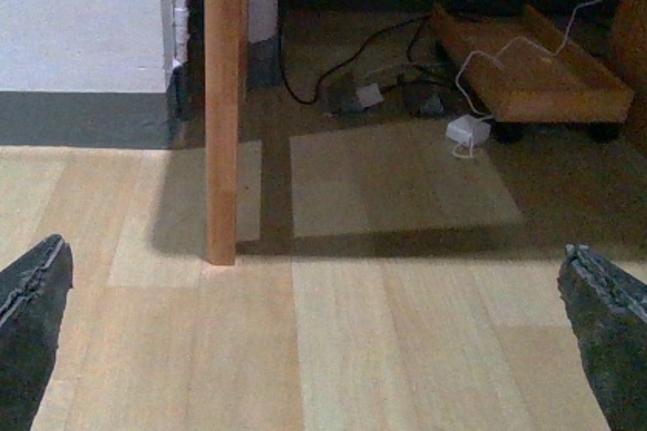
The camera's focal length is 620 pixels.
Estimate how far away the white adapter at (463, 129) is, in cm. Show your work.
True span ≈ 7.0 cm
Endpoints: (448, 124), (486, 137)
Span in pixels = √((486 − 448)² + (137 − 124)²) = 40 px
Depth = focal length × true span ÷ span in pixels = 620 × 7.0 ÷ 40 = 108.5 cm
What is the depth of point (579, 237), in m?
0.899
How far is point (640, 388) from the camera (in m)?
0.083
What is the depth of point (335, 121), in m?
1.157
